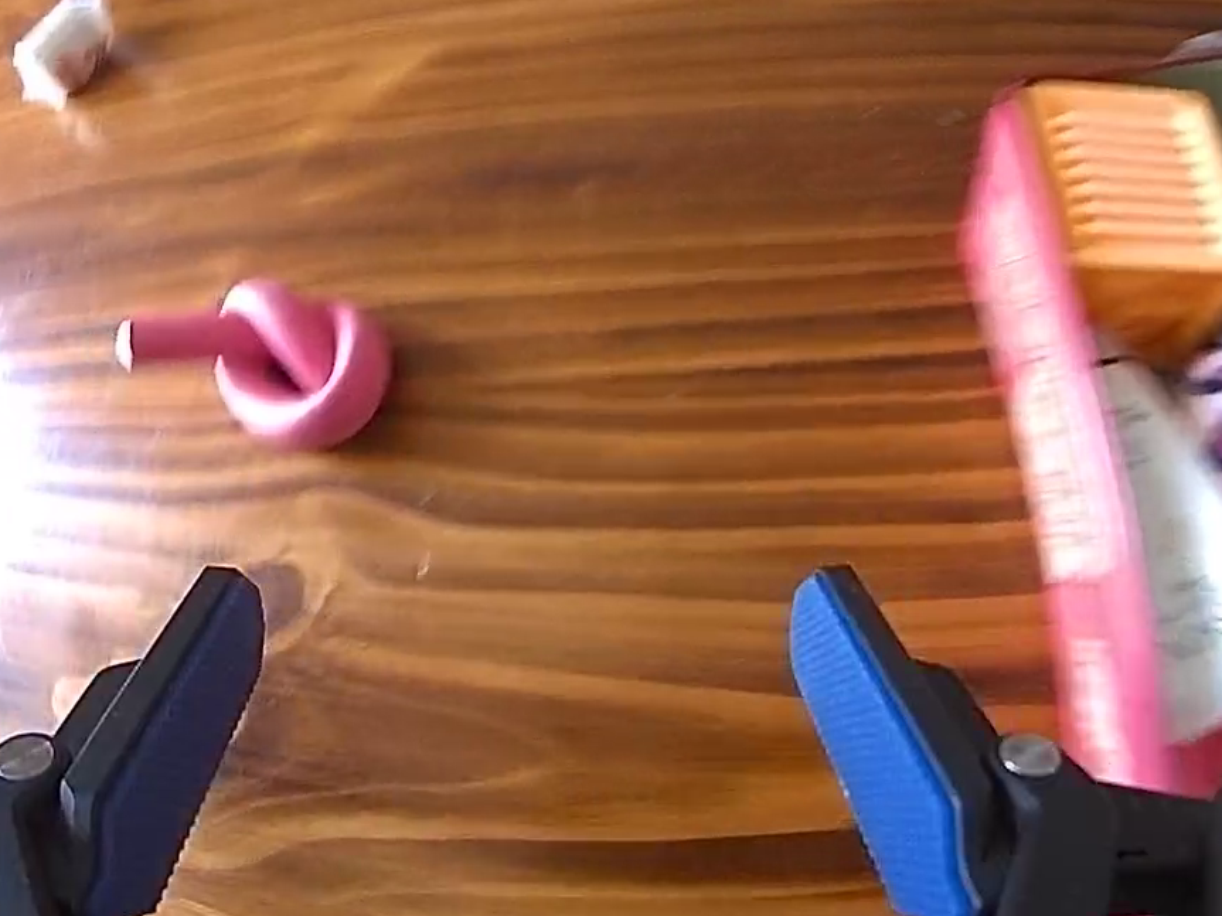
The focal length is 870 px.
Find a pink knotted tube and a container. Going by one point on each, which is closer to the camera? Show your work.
Pink knotted tube: pixel (302, 370), depth: about 24.0 cm
Container: pixel (1034, 337), depth: about 17.3 cm
Comparison: 17.3 < 24.0
Answer: container
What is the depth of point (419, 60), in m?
0.316
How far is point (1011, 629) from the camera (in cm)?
17.5
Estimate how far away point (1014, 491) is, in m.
0.190
